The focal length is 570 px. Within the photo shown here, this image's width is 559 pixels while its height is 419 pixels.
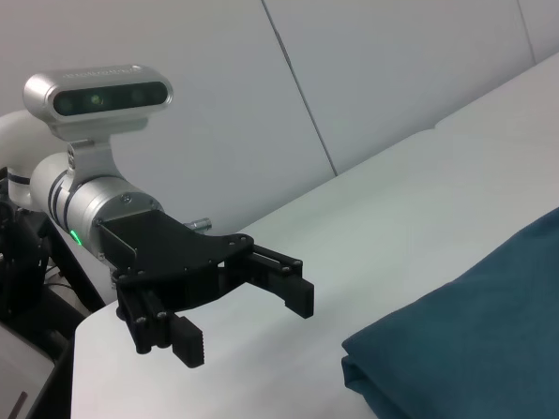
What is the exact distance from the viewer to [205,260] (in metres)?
0.327

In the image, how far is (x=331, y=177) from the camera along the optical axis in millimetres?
902

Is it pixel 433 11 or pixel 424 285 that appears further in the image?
pixel 433 11

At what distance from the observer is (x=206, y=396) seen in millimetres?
498

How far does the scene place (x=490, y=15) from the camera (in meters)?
0.899

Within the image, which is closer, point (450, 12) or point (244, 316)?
point (244, 316)

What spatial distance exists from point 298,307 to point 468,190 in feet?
1.246

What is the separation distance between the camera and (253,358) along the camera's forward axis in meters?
0.519

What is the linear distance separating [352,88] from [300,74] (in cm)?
8.6

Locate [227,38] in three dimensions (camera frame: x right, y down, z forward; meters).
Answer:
(-0.072, -0.238, 0.795)

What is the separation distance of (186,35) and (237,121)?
138mm

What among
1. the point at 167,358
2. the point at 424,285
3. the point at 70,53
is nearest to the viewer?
the point at 424,285

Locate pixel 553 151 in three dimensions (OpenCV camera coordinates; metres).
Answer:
(0.300, -0.064, 0.629)

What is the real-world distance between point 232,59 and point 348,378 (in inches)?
21.02

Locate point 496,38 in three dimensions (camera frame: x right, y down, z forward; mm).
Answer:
(345, -271, 914)

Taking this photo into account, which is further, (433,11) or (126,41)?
(433,11)

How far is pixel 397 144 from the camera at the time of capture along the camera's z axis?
87.9cm

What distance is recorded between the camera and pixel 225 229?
0.868 meters

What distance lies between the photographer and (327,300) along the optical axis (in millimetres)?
554

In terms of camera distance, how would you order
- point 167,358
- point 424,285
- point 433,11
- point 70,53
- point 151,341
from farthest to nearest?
point 433,11
point 70,53
point 167,358
point 424,285
point 151,341

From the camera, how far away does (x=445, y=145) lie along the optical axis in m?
0.785

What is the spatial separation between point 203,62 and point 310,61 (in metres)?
0.159

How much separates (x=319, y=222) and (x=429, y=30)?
14.50 inches
